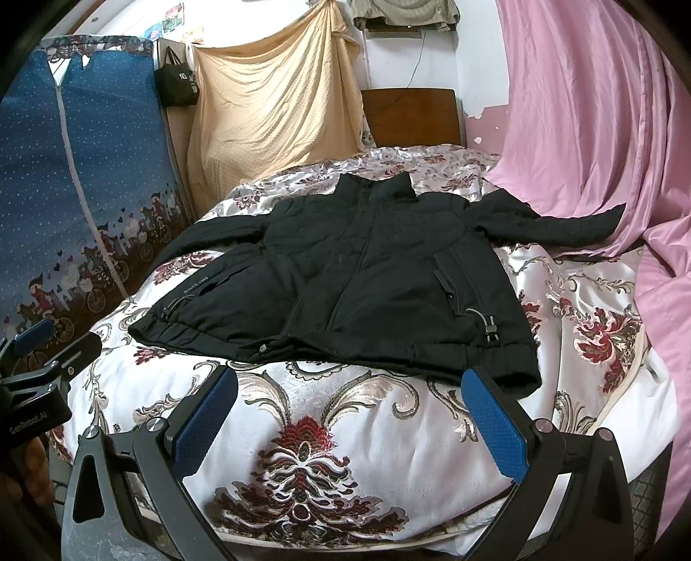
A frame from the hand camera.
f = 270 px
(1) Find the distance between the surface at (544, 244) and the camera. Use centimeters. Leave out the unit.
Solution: 40.1
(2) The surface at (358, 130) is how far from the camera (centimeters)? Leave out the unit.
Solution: 164.3
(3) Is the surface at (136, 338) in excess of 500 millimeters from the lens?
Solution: no
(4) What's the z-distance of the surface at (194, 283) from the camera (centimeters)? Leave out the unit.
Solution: 39.4
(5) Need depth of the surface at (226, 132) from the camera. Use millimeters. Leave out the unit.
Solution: 1304
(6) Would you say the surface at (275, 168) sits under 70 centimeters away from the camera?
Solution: no
